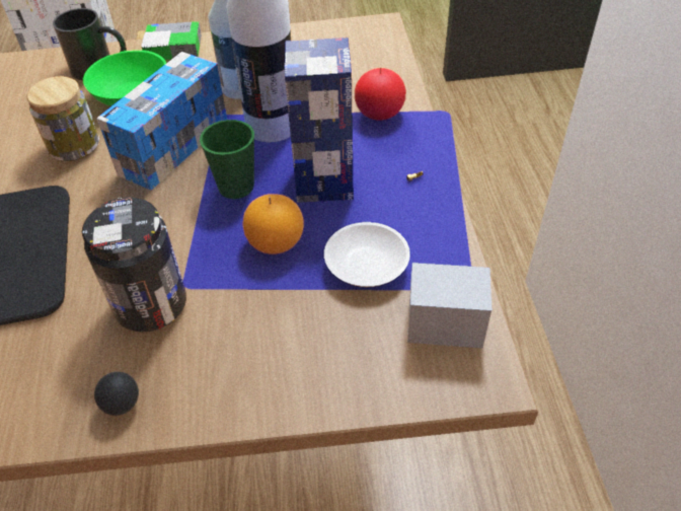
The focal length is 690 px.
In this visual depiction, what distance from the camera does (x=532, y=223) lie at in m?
1.934

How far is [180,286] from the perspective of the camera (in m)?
0.741

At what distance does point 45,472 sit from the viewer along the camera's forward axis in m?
0.658

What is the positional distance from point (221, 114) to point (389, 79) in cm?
24.1

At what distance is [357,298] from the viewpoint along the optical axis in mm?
768

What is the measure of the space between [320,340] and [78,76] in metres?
0.639

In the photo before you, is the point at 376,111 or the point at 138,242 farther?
the point at 376,111

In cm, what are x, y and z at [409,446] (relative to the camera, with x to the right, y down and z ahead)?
(15.0, 41.4, 149.9)

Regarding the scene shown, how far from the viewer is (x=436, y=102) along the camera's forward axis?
231.5 cm

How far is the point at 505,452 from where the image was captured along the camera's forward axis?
58.53 inches

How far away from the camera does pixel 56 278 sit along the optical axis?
30.91 inches

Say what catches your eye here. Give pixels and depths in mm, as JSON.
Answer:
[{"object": "jar", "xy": [63, 119], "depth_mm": 885}, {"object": "block", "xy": [449, 305], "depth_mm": 677}, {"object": "box", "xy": [320, 118], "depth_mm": 776}, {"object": "mug", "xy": [83, 41], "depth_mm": 1024}]

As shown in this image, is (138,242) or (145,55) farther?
(145,55)

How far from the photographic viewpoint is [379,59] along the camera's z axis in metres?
1.084

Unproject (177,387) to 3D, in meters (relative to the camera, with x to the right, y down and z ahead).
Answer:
(-0.167, 0.136, 0.696)

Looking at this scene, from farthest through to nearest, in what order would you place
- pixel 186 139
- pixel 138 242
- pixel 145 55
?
pixel 145 55
pixel 186 139
pixel 138 242

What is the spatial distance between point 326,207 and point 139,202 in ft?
0.846

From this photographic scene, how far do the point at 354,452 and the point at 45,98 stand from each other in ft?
3.194
